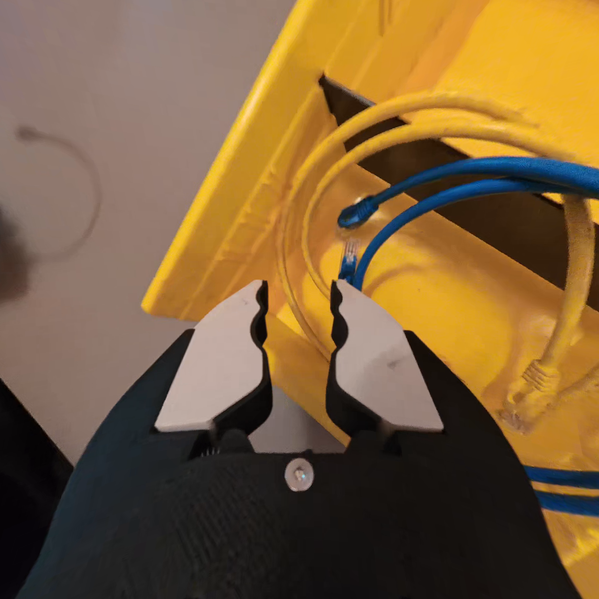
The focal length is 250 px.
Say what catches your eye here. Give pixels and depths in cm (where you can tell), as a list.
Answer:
- blue cord [455, 192]
- yellow bin [226, 207]: 12.1 cm

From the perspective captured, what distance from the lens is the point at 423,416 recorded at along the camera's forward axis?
0.212 ft

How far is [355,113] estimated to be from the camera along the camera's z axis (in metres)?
0.119

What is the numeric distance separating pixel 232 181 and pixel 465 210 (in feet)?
0.415

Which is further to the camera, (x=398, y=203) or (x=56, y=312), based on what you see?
(x=56, y=312)

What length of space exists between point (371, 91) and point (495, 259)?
129 mm

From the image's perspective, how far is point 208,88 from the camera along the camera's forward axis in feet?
0.717

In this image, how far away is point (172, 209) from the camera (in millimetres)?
240

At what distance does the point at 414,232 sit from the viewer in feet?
0.578

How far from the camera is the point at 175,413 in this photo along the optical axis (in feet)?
0.213

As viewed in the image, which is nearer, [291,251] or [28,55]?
[291,251]

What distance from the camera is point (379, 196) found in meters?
0.135

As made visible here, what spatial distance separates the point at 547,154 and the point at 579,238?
32mm

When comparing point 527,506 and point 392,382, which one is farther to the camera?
point 392,382

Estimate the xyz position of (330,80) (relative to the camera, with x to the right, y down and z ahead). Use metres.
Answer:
(0.014, -0.095, 0.109)

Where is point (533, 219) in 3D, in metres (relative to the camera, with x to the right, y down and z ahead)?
(0.102, -0.035, 0.109)

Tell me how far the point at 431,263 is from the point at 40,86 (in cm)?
44.9

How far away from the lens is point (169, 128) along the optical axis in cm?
23.4
